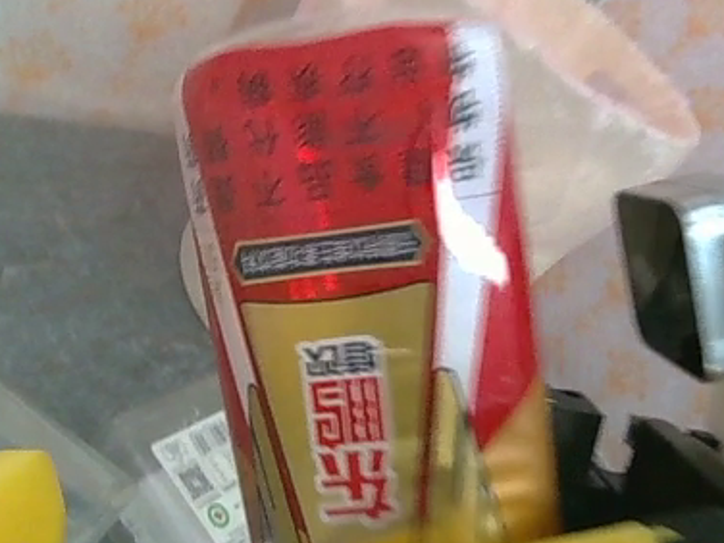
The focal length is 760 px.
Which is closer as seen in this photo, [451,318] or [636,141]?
[451,318]

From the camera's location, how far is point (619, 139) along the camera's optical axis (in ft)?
1.232

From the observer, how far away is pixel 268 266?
0.138m

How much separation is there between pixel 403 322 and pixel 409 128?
1.34 inches

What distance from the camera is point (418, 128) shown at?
0.427 feet

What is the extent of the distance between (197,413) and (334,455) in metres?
0.298

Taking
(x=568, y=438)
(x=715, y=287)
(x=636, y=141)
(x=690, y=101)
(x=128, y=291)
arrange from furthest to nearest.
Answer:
1. (x=690, y=101)
2. (x=128, y=291)
3. (x=636, y=141)
4. (x=568, y=438)
5. (x=715, y=287)

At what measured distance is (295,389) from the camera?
0.461 feet

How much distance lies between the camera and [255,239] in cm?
13.9

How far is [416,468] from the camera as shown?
140 millimetres

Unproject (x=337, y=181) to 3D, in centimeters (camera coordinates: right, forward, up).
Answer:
(-0.4, 13.3, 1.6)

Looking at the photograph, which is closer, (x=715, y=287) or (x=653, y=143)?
(x=715, y=287)

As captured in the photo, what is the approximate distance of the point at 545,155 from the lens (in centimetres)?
37.9

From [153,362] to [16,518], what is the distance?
41.9 centimetres

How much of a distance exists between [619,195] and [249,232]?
96 mm

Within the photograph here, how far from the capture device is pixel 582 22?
1.875 ft

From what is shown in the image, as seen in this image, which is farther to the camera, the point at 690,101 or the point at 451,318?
the point at 690,101

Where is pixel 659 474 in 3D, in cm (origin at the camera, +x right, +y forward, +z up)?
(7.0, 17.6, -4.8)

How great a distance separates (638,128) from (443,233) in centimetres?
28.6

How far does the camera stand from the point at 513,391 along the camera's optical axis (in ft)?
0.465

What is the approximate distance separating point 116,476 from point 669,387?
1.766 ft

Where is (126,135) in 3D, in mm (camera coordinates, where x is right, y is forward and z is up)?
(-194, 636, 113)

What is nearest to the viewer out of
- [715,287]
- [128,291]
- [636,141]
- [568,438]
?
[715,287]
